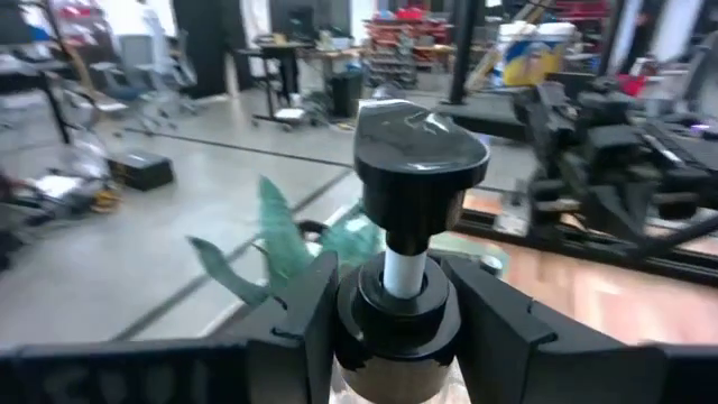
The point at column 338, row 72 has a depth from the camera of 4.6 meters.
The depth of the point at column 355, row 64 is 4.7 meters.
Measured from the camera, the point at column 45, row 126 is 3.6 meters away.
The z-distance from the camera to the point at column 269, row 244 is 0.4 meters.
The 3D distance between the point at column 143, row 77 and the point at column 355, row 64 comes to 2.5 meters.
The camera is separated from the point at column 143, row 77 by 4.1 meters.
